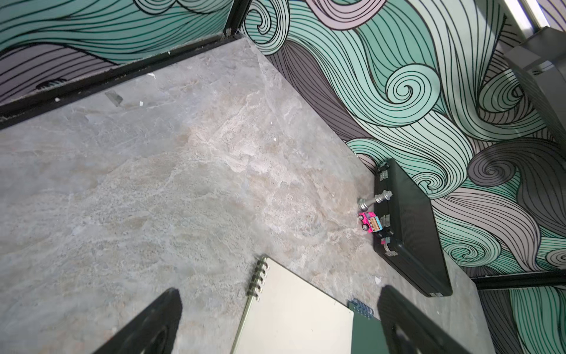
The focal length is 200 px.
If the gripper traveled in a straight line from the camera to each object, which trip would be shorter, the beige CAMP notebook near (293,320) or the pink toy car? The beige CAMP notebook
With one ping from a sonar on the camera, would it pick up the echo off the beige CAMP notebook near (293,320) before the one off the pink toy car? Yes
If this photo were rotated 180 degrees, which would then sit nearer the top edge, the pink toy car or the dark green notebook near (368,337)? The dark green notebook
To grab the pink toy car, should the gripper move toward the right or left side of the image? Right
